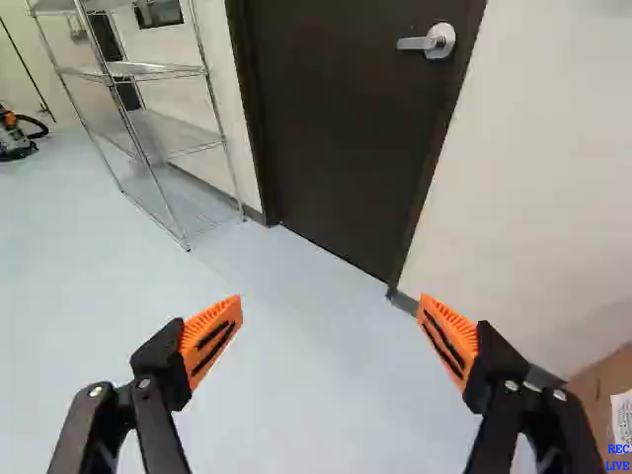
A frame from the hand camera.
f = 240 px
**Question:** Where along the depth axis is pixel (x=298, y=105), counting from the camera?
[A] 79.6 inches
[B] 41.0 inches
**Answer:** B

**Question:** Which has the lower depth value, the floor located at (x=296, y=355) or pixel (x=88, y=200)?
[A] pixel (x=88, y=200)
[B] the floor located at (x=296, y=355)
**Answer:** B

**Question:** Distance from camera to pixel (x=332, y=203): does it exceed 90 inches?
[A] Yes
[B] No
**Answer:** B

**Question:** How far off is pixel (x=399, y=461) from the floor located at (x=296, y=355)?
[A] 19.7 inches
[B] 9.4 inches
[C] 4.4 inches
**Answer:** A

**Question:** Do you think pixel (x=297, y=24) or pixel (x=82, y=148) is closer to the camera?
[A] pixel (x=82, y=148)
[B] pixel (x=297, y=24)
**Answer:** B

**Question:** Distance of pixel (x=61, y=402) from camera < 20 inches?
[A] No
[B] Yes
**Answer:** A

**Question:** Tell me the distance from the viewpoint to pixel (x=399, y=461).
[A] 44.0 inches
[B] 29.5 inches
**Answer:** B

